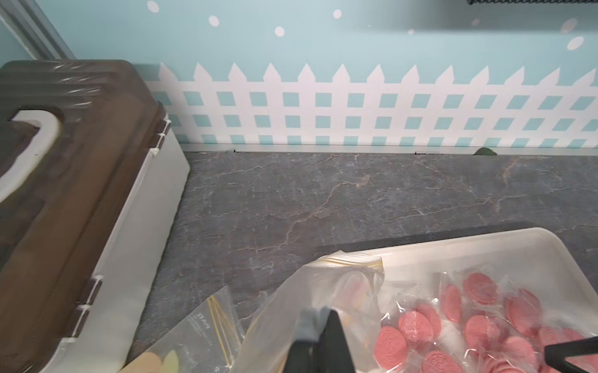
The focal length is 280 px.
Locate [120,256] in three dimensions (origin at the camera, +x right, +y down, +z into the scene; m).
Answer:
(-0.205, 0.075, 0.337)

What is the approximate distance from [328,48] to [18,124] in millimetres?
387

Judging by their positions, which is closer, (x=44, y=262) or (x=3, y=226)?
(x=3, y=226)

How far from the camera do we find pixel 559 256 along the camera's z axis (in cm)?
40.2

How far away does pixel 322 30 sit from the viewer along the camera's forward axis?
15.93 inches

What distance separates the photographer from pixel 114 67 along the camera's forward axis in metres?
0.347

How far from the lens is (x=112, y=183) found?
13.25 inches

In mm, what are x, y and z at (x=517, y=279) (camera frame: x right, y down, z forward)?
(325, 128, 395)

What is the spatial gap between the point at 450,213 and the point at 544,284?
15.5 cm

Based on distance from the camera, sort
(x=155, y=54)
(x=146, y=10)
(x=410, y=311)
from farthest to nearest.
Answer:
(x=155, y=54)
(x=146, y=10)
(x=410, y=311)

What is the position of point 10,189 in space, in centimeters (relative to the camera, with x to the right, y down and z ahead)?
(-24.7, 0.1, 25.5)

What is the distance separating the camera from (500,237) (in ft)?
1.369

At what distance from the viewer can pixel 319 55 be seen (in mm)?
435

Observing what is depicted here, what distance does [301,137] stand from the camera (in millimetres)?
572

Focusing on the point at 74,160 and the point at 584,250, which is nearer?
the point at 74,160

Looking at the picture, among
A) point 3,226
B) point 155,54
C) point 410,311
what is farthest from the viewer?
point 155,54

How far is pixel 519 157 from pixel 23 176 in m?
0.729

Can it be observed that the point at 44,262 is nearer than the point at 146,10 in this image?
Yes

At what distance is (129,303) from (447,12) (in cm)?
56.3

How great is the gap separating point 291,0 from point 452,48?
25.8 cm

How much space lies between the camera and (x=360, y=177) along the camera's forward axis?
1.668ft

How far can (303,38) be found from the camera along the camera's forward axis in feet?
1.362

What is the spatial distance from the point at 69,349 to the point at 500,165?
2.191ft
